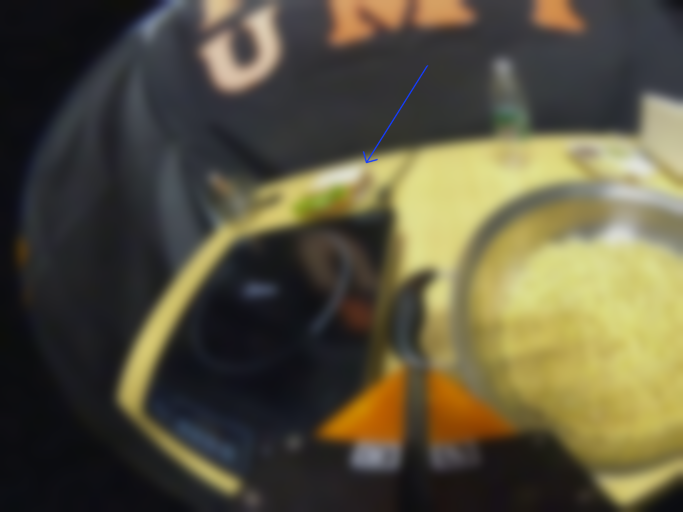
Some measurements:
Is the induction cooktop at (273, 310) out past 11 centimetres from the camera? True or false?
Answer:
true
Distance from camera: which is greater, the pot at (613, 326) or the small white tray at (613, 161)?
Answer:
the small white tray
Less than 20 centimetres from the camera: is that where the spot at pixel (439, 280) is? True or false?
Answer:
false
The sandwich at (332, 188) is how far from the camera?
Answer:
39.2 centimetres
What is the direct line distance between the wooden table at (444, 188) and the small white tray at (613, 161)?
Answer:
30.1 centimetres
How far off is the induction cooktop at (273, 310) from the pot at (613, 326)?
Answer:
26.7 centimetres
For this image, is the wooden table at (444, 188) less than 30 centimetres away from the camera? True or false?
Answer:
false
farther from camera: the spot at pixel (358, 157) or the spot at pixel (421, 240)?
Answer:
the spot at pixel (358, 157)
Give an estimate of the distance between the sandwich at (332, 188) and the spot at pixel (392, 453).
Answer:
37.9 centimetres
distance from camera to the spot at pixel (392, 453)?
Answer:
6.0 centimetres
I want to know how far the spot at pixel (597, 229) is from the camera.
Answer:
16.2 centimetres
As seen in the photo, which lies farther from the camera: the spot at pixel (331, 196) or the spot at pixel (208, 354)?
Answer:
the spot at pixel (331, 196)
